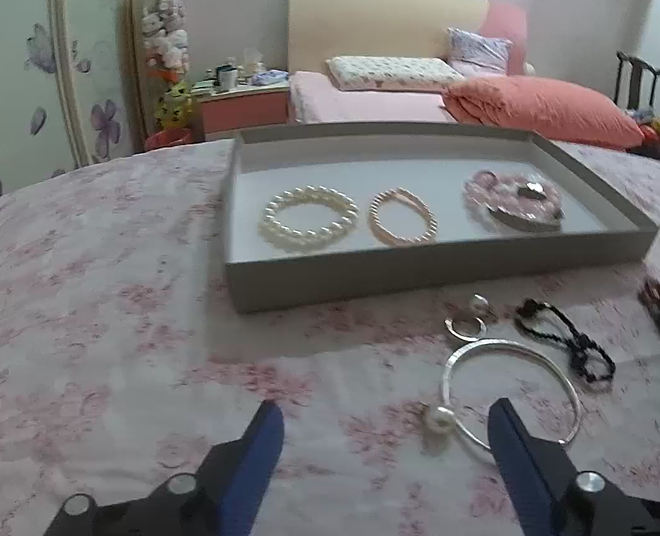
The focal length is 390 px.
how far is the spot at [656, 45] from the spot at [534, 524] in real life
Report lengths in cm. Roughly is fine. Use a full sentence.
A straight line from the spot at [534, 524] to the spot at [656, 45] would be 343 cm long.

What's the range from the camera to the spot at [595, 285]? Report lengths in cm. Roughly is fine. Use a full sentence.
The range from the camera to the spot at [595, 285] is 23 cm.

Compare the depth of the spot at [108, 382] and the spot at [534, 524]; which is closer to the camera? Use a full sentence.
Measured from the camera, the closer of the spot at [108, 382] and the spot at [534, 524] is the spot at [534, 524].

